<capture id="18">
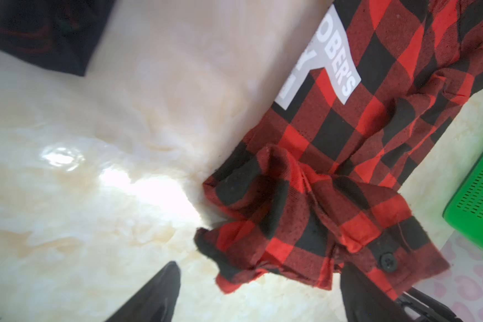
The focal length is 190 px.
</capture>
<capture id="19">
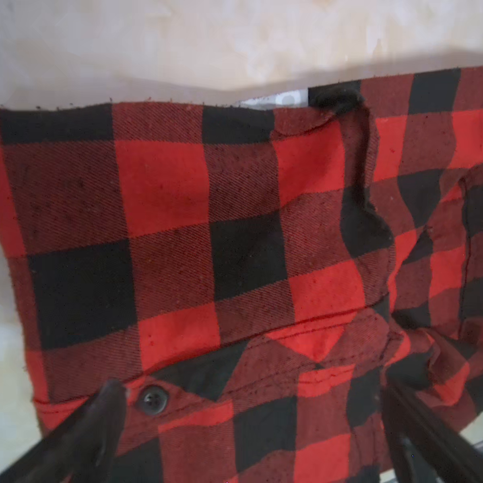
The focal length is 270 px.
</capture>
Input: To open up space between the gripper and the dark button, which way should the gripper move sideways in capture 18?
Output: Left
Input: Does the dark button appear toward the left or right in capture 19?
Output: Left
